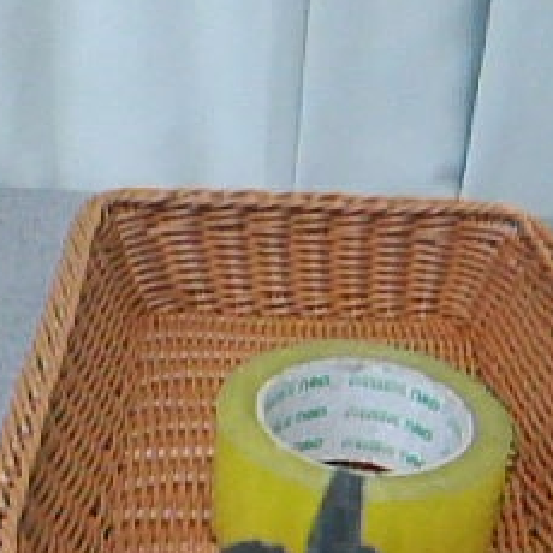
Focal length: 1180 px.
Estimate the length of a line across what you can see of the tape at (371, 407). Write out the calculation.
Real size: about 10.4 cm
Edge pixels: (217, 427), (502, 498)
Size in pixels = sqrt((502 - 217)^2 + (498 - 427)^2) = 294 px
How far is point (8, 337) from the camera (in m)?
0.604
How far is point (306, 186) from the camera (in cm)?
80.6
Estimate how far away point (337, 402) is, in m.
0.476
